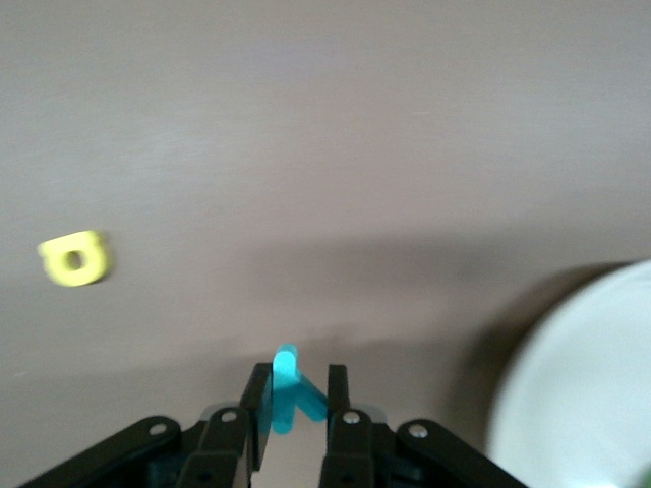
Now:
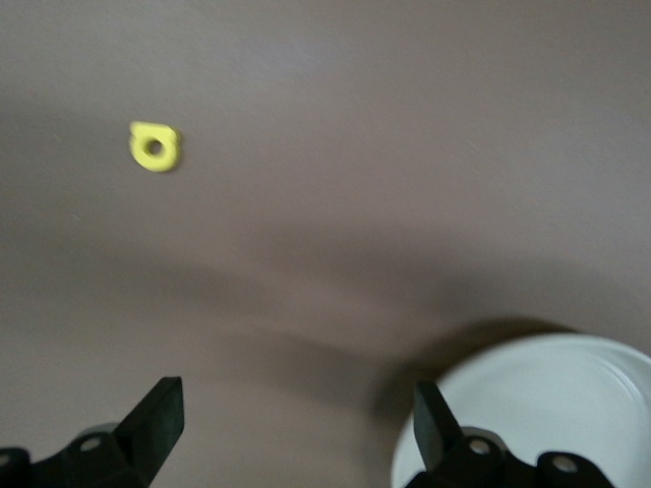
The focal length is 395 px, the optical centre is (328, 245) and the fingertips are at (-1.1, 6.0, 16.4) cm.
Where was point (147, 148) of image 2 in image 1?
[67, 264]
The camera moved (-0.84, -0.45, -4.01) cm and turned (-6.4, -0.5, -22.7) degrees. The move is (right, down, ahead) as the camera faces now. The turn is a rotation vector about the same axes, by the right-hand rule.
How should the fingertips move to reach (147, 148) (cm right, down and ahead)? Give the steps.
In image 1: (67, 264)
Lens distortion: small
With the camera's turn undone = (67, 264) rotated by (6.4, 0.5, 22.7) degrees = (90, 118)
Shift in x = 90 - 147 = -57 px
Pixels from centre = 90 - 328 = -238 px
Depth = (focal length · move right - pixels from centre · move ahead) / shift = (395 · (-0.84) - (-238) · (-4.01)) / (-57) = (-331.8 - 954.38) / (-57) = -1286.18 / (-57) = 22.6 cm
Right of the camera = (x - centre x) · depth / focal length = (147 - 328) · 22.6 / 395 = -10.4 cm
Down from the camera = (y - centre y) · depth / focal length = (148 - 245) · 22.6 / 395 = -5.5 cm
From the fingertips = (right, down, depth) - fingertips = (-10.4, -5.5, 22.6) - (-1.1, 6.0, 16.4) = (-9.3, -11.5, 6.2) cm
Between the fingers? no
